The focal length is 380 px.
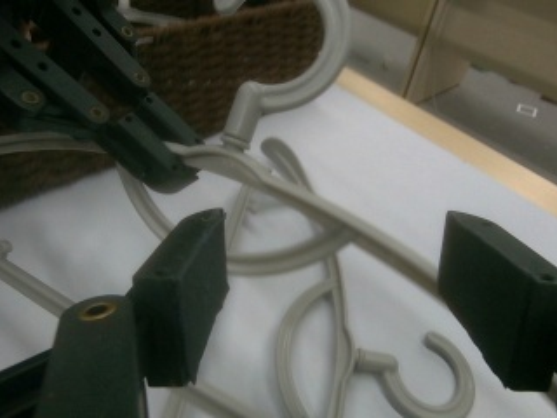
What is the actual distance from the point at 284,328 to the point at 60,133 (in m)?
0.176

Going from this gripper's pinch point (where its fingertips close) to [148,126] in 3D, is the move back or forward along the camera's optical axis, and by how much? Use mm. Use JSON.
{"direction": "forward", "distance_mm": 63}

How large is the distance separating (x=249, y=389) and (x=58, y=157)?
244 mm

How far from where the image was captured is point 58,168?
1.082ft

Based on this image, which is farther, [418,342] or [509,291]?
[418,342]

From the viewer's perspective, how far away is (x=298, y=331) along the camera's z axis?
0.872ft

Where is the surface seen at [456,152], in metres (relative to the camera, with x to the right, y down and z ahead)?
(0.228, -0.072, 0.470)

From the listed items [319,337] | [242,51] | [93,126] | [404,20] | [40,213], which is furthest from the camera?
[404,20]

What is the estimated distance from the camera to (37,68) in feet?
0.467

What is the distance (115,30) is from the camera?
0.171m

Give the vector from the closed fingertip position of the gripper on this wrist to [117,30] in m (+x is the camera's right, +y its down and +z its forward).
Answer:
(-0.086, -0.086, 0.059)

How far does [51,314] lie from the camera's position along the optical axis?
0.852 feet

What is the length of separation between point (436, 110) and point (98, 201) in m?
1.787

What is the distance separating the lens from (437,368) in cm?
25.4

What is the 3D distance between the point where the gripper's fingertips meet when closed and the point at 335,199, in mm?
257

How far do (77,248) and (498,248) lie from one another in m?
0.301

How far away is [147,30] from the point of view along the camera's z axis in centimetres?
31.1

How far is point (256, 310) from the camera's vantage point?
27.5 centimetres

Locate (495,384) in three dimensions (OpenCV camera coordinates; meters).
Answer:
(0.147, 0.119, 0.248)

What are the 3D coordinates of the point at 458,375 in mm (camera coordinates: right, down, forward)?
(122, 112, 248)

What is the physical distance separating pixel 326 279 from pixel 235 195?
0.122 metres

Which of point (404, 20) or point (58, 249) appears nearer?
point (58, 249)

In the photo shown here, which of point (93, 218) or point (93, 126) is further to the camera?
point (93, 218)

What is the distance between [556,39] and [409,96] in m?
0.620

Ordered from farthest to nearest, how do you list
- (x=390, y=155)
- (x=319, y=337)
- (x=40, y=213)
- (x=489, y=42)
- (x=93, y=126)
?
(x=489, y=42) → (x=390, y=155) → (x=40, y=213) → (x=319, y=337) → (x=93, y=126)

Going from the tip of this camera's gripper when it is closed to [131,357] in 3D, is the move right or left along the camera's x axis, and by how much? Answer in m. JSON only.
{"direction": "left", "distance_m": 0.036}

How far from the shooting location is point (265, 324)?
267 mm
